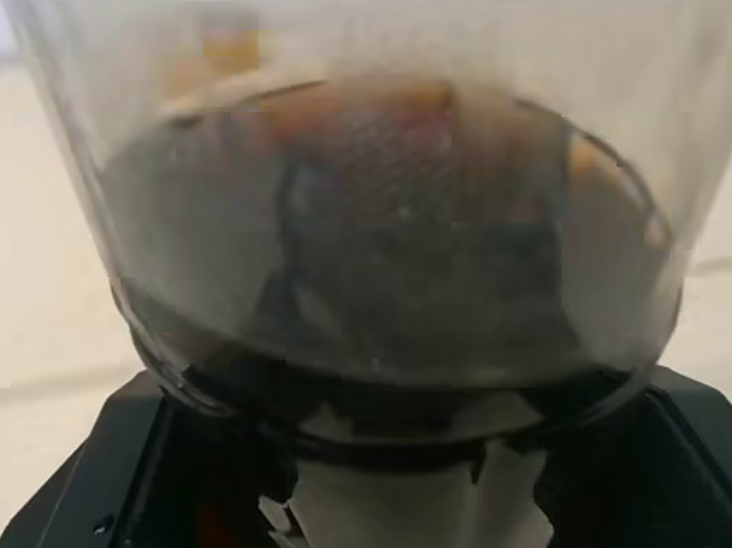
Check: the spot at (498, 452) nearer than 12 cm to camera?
yes
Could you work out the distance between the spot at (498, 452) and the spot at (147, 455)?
Straight-line distance, the spot at (498, 452) to the spot at (147, 455): 3 cm.
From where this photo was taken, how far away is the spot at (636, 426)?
The spot at (636, 426) is at a depth of 7 cm.
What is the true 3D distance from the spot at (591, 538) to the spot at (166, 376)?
The vector from the spot at (591, 538) to the spot at (166, 376) has a length of 5 cm.
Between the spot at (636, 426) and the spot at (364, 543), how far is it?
Between the spot at (364, 543) and the spot at (636, 426), the distance is 3 cm.
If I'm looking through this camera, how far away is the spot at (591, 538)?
From where the picture was taken, the spot at (591, 538) is about 8 cm away.
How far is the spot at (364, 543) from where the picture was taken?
Measured from the camera, the spot at (364, 543) is 7 cm away.
